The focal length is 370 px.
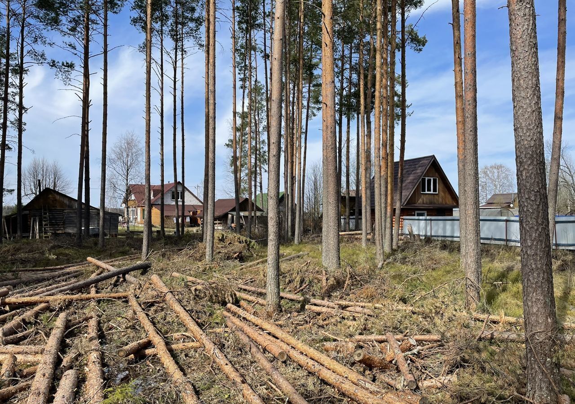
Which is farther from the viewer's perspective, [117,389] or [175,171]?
[175,171]

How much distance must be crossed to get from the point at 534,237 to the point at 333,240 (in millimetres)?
6151

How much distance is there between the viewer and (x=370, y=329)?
20.8 feet

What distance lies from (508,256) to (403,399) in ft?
33.0

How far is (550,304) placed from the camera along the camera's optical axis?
154 inches

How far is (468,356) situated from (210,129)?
10670mm

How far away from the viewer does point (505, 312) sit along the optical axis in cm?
692

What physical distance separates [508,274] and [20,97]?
24023 mm

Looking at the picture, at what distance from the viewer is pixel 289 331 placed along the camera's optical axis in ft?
21.0

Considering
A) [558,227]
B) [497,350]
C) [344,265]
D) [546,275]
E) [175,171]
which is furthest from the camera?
[175,171]

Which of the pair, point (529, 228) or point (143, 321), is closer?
point (529, 228)

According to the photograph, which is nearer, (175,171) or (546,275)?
(546,275)

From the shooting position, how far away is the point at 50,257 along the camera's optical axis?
47.0 ft

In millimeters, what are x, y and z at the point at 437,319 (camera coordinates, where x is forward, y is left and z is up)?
(6160, -2491, -1955)

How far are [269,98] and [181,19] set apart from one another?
6990 mm

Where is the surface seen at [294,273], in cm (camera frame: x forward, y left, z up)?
(959, -19, -184)

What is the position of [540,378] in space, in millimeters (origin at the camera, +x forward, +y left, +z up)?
(3824, -2600, -1819)

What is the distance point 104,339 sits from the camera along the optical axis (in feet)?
21.4

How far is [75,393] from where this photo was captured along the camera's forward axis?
458 cm

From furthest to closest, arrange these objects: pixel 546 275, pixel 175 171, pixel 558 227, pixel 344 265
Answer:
pixel 175 171 → pixel 558 227 → pixel 344 265 → pixel 546 275

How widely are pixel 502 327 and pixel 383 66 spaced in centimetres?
984

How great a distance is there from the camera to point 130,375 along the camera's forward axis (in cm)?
520

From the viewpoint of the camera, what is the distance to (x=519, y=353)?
4.98 meters
